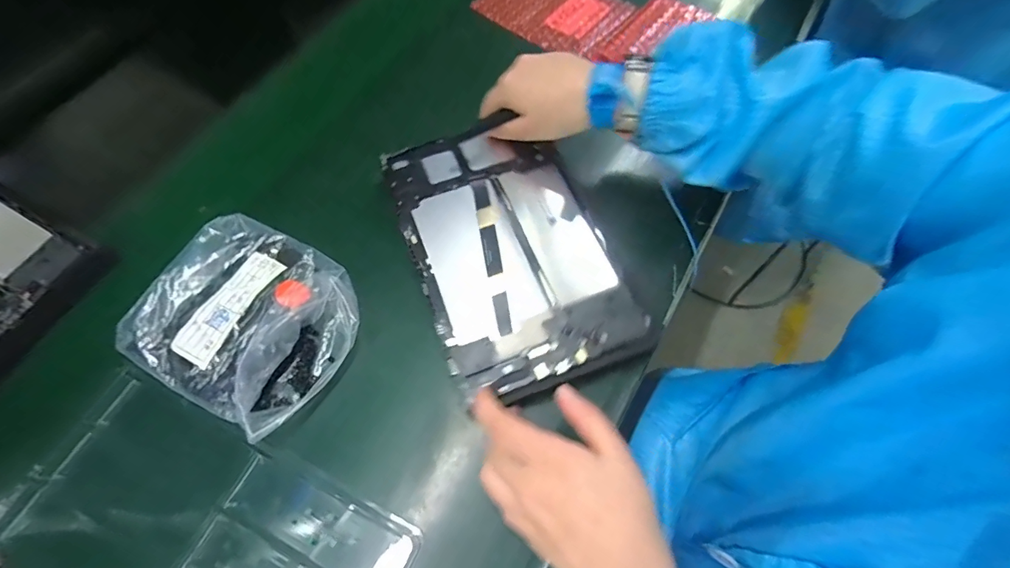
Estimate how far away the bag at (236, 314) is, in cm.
34.9
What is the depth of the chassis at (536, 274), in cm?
35.6
